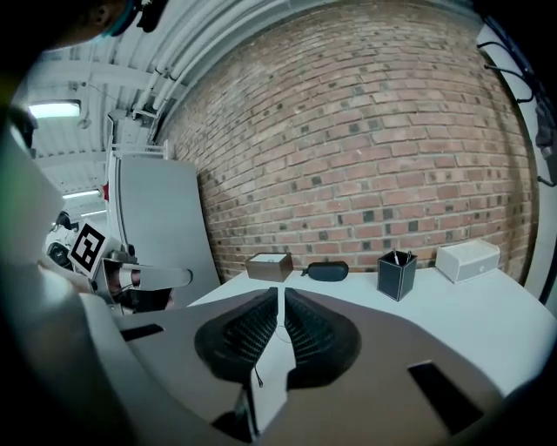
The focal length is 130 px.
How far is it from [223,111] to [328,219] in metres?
0.96

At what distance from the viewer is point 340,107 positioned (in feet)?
1.35

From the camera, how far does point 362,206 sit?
0.46 m

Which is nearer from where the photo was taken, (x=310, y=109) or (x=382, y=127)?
(x=382, y=127)

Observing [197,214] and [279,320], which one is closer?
[279,320]

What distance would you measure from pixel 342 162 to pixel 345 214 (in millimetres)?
209

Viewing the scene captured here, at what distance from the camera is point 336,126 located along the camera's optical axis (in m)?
0.44

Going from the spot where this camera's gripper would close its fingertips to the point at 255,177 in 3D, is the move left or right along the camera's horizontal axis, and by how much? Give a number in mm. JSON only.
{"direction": "left", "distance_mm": 128}

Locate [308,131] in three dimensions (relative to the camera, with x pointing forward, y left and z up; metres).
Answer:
(0.493, -0.118, 0.402)

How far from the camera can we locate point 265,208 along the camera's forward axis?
664 millimetres

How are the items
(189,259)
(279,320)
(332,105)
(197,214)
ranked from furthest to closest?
(197,214), (189,259), (332,105), (279,320)

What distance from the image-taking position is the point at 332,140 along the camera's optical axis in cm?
46.1

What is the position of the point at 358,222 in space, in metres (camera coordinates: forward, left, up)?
(0.481, -0.306, 0.006)

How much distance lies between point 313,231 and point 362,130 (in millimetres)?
466

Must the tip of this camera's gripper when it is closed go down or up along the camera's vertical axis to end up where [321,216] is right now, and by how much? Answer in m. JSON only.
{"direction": "up", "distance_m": 0.085}

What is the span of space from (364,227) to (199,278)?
0.96m

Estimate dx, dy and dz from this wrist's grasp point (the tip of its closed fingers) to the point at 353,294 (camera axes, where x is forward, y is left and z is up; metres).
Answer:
(0.266, -0.247, -0.182)

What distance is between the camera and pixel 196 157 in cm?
87.9

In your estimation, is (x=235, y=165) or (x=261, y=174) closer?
(x=261, y=174)

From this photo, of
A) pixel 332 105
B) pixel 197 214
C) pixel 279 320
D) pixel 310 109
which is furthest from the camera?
pixel 197 214

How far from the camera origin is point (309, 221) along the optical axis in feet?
1.88

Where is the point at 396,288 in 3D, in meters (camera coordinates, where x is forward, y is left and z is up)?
(0.275, -0.323, -0.182)

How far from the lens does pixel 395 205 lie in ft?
1.32

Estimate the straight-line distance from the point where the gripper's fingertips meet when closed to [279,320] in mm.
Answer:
326

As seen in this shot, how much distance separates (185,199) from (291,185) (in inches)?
26.36

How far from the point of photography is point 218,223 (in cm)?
86.4

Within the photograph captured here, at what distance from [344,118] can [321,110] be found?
10.5 centimetres
